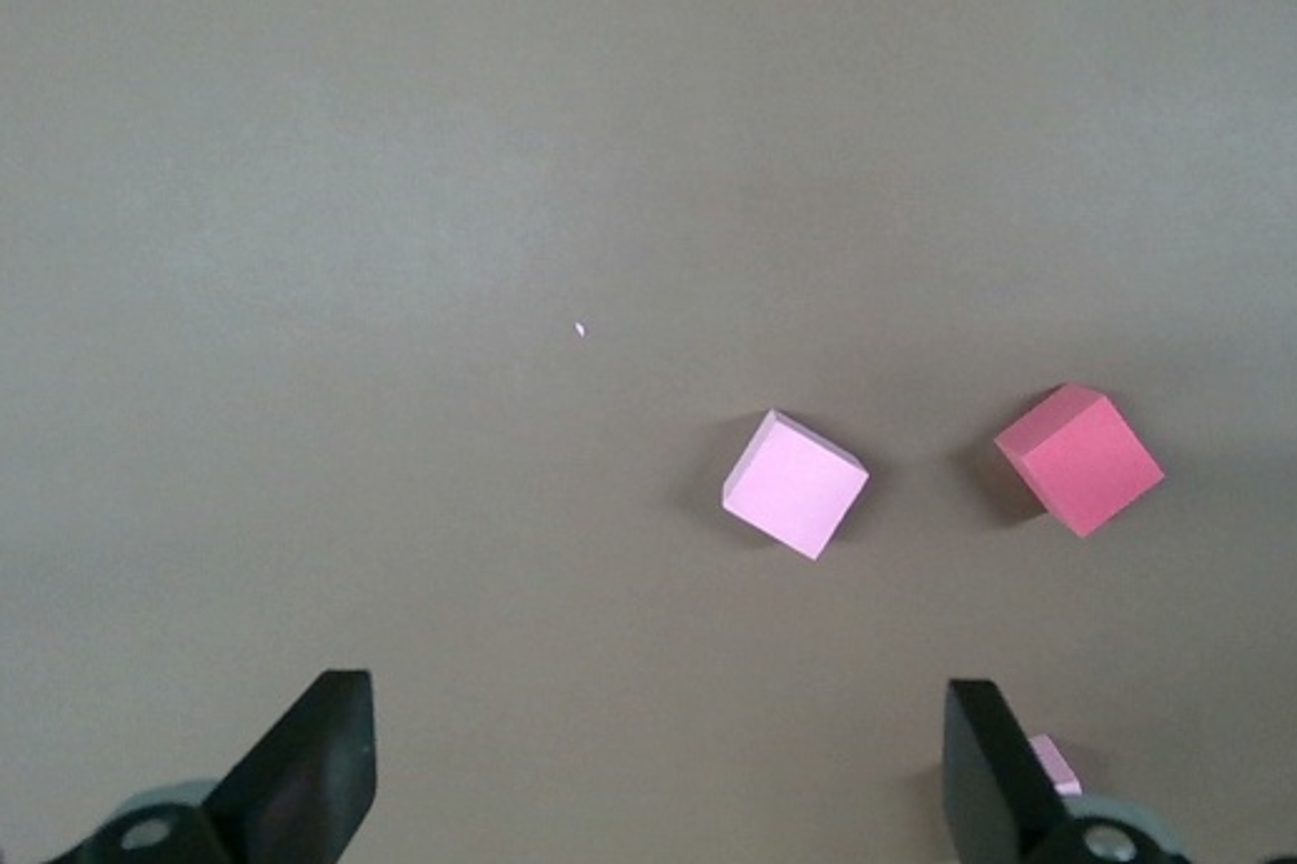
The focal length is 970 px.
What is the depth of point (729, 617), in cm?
62.4
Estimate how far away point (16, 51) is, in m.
0.59
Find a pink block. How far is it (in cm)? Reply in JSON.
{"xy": [794, 482], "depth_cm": 55.4}
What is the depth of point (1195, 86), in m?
0.59
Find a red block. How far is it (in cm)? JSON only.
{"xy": [1080, 459], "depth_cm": 55.4}
